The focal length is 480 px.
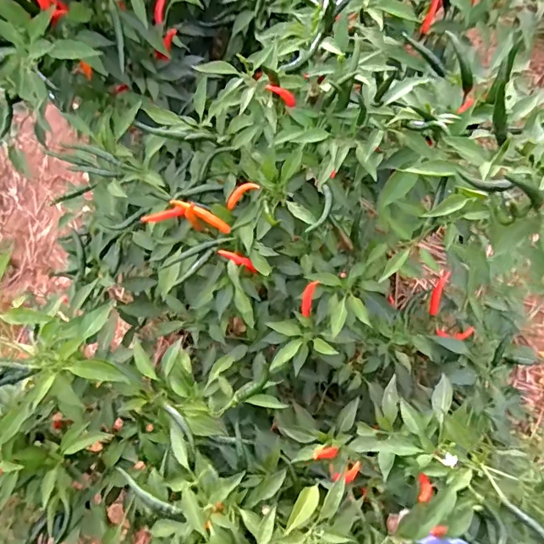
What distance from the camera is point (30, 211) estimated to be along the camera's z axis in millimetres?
1434

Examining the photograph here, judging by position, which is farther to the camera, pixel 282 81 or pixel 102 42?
pixel 102 42

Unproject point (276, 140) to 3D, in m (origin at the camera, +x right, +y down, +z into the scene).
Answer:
(0.005, -0.137, 0.502)

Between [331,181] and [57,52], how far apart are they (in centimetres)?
31.8

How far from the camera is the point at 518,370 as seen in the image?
46.90 inches

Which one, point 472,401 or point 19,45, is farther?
point 472,401

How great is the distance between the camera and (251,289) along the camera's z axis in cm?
54.1

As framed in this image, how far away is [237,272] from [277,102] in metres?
0.187

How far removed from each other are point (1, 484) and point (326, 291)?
40.0 cm

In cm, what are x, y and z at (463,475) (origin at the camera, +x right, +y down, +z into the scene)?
(16.5, 17.5, 41.3)

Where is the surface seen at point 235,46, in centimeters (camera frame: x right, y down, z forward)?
(-5.8, -36.2, 77.5)

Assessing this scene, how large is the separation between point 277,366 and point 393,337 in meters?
0.194

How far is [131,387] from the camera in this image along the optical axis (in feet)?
1.696

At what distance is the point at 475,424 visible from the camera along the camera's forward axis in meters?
0.601

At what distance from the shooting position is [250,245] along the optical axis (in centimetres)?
51.5

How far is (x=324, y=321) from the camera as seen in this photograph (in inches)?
21.08

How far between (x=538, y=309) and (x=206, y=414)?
1.028 meters

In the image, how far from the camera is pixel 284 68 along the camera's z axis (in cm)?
51.7

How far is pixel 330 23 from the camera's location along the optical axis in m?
0.528

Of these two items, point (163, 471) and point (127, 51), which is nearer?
point (163, 471)

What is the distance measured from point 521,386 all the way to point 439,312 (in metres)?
0.681
